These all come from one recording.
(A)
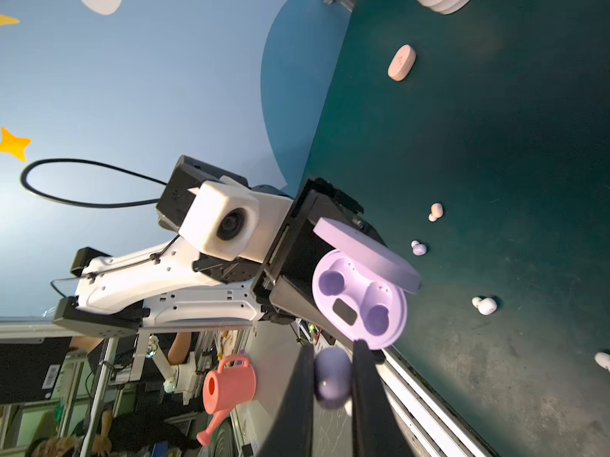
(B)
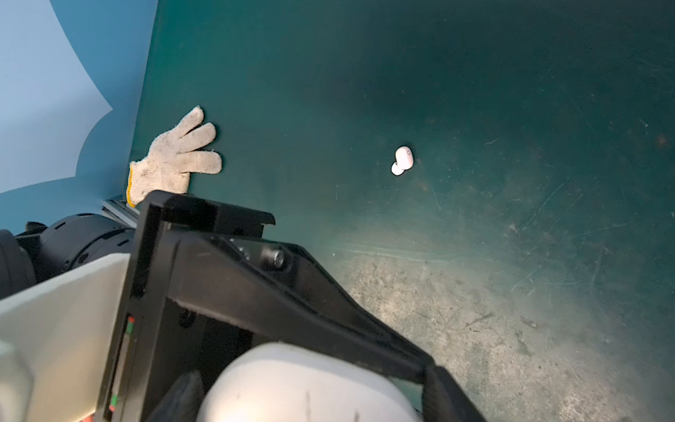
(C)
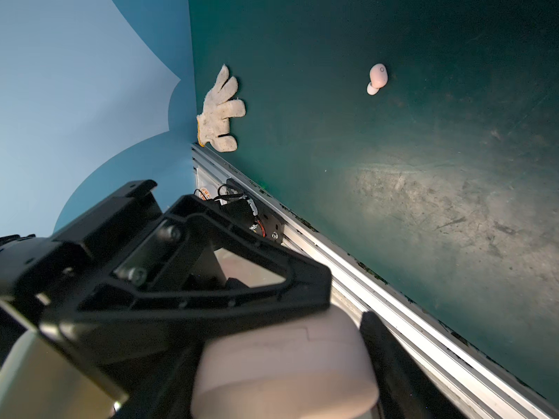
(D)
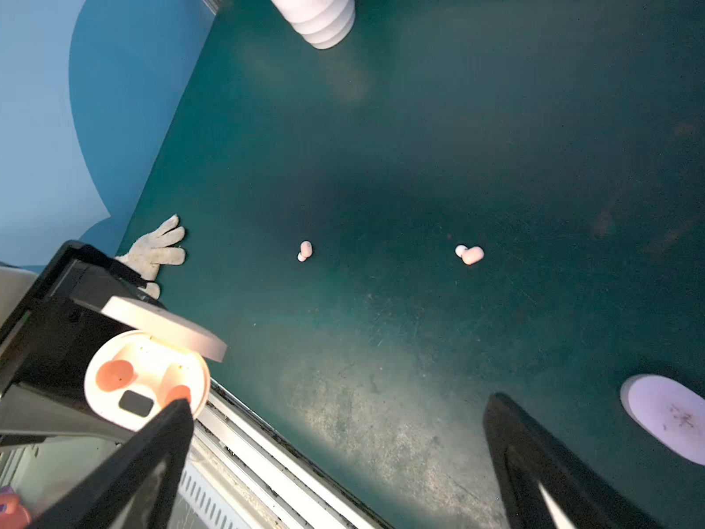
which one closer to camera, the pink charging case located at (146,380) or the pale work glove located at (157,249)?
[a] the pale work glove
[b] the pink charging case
b
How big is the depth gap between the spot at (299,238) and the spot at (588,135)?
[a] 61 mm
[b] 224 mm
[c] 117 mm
c
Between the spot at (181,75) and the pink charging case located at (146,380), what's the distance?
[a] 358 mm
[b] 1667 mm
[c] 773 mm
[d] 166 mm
c
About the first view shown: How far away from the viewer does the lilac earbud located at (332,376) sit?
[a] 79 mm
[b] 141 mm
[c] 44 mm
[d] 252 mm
a
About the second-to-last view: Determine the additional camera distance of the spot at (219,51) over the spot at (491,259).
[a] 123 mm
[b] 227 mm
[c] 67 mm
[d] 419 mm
b
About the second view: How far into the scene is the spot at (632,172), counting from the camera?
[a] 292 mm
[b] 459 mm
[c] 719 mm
a
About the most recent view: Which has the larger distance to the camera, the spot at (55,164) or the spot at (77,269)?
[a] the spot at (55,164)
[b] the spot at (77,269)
a
